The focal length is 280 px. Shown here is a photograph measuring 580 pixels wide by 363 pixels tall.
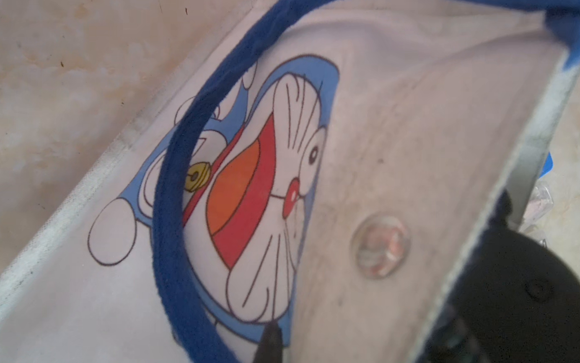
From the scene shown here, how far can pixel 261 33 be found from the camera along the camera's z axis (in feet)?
0.490

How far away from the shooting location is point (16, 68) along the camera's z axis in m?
0.249

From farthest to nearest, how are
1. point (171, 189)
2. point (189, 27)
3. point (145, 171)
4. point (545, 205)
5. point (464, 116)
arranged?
1. point (545, 205)
2. point (189, 27)
3. point (145, 171)
4. point (171, 189)
5. point (464, 116)

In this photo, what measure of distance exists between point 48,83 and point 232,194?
0.242 meters

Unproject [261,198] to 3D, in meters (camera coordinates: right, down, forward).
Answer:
(-0.014, 0.007, 0.133)

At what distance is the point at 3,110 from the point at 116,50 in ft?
0.354

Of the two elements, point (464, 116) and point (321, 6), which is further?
point (321, 6)

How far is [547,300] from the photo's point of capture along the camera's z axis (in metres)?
0.076

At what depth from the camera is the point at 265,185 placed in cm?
13.4

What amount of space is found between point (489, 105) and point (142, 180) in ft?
0.673

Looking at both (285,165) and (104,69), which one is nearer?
(285,165)

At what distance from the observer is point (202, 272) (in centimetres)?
13.9

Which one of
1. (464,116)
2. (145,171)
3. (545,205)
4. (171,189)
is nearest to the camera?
(464,116)

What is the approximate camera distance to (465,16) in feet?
0.250

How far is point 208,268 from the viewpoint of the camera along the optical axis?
139 millimetres

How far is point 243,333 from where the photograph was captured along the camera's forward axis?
11.8 cm

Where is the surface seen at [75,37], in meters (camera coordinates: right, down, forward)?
(-0.206, -0.129, 0.265)

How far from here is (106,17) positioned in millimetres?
275

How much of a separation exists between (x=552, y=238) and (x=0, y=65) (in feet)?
2.495

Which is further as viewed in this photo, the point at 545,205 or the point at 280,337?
the point at 545,205

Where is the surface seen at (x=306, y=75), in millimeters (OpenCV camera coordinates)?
(8, -47, 132)

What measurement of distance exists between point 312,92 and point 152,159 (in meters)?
0.145

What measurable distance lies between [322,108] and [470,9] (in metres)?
0.056
